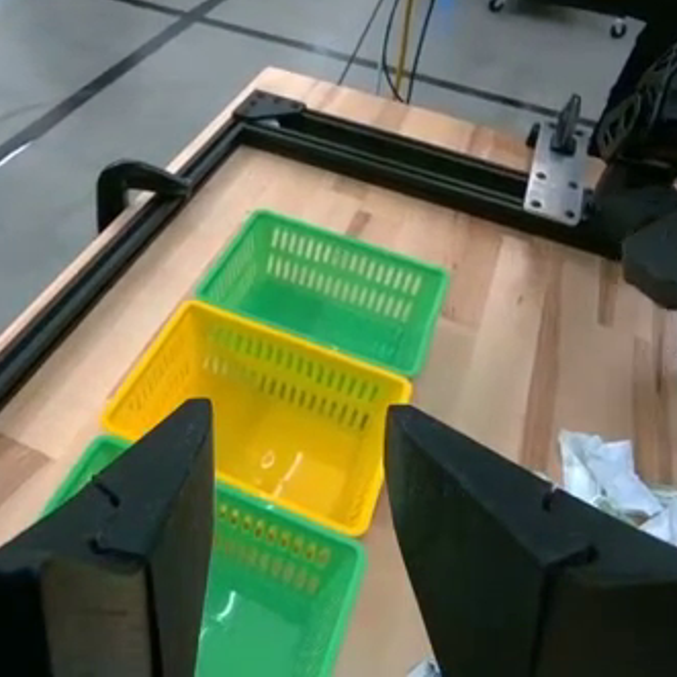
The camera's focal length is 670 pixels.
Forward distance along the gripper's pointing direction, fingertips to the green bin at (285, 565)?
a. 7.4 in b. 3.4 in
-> a
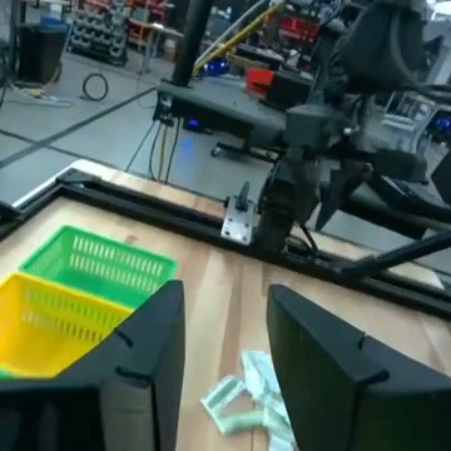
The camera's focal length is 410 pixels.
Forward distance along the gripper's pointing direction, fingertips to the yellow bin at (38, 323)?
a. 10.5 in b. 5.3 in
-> a
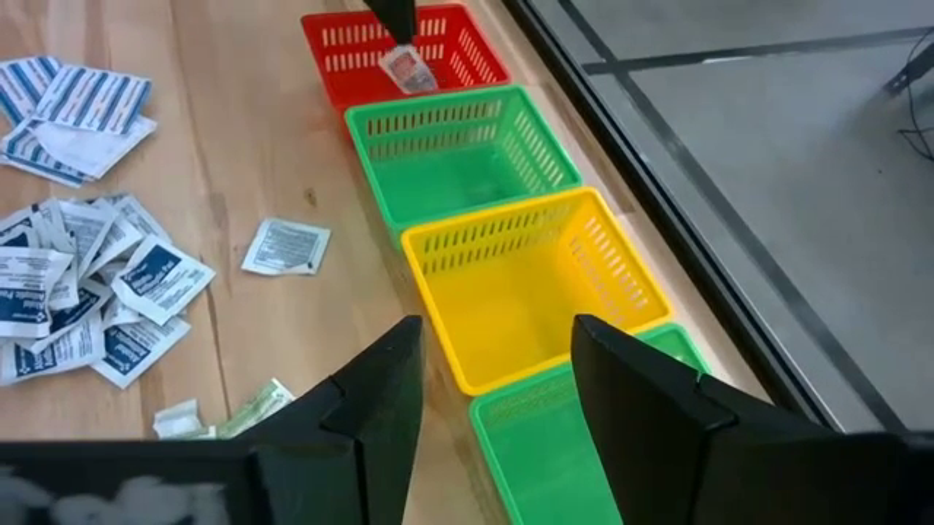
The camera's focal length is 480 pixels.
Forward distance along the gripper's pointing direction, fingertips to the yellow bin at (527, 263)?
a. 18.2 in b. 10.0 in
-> b
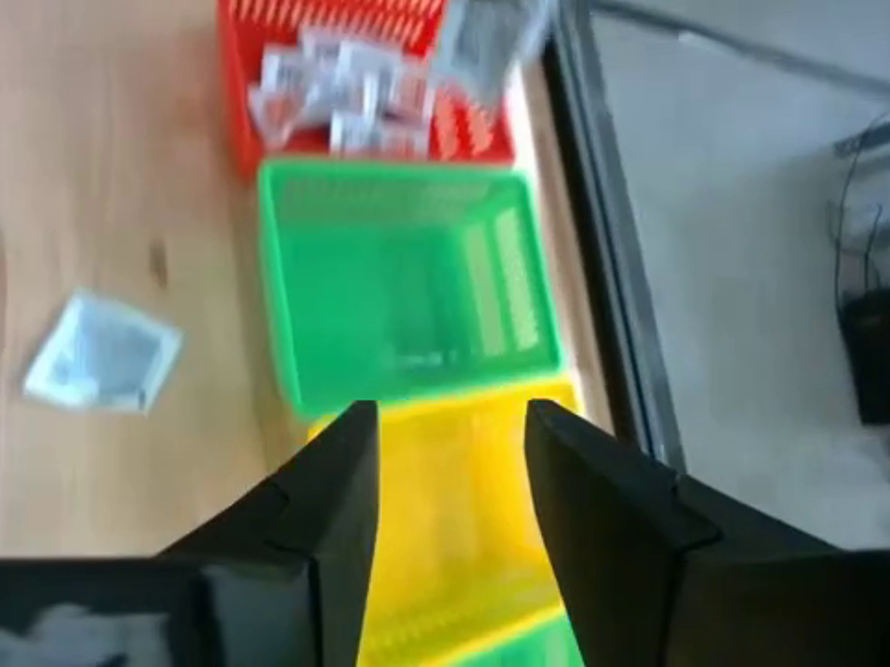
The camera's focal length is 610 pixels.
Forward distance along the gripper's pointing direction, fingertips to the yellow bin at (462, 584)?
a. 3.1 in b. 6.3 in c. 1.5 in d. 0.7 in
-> b
